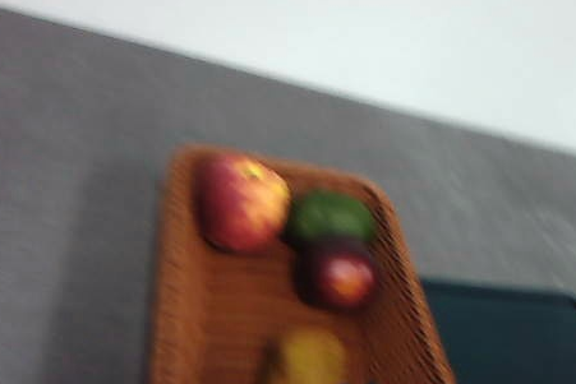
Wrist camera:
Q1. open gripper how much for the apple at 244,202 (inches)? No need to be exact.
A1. 3 in

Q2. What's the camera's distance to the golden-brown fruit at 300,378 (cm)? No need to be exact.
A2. 36 cm

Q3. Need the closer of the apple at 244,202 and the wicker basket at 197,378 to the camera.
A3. the wicker basket

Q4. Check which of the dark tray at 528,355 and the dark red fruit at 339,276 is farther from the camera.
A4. the dark tray

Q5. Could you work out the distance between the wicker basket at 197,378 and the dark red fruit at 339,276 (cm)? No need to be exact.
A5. 13 cm

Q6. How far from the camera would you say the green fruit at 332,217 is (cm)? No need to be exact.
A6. 48 cm

